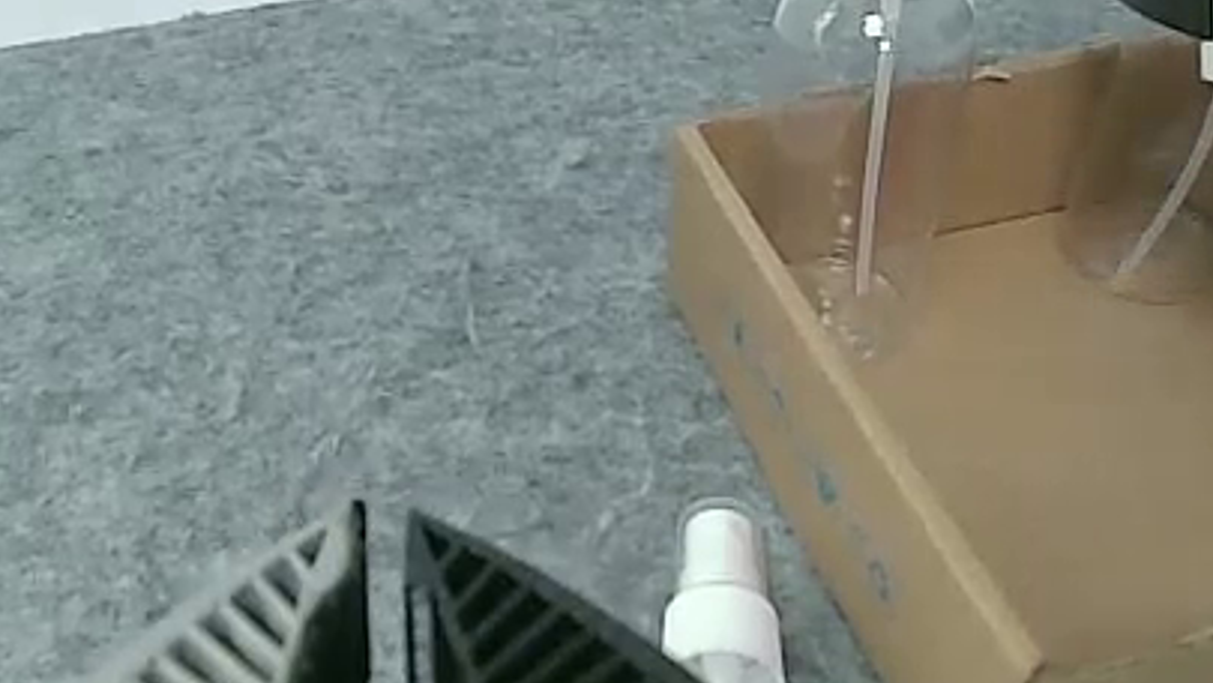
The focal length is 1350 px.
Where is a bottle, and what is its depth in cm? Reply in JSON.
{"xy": [873, 16], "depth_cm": 34.5}
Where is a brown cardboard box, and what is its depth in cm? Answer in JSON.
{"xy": [1121, 540], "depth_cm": 35.7}
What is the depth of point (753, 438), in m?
0.385
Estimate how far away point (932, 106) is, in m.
0.358
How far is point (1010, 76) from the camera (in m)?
0.404
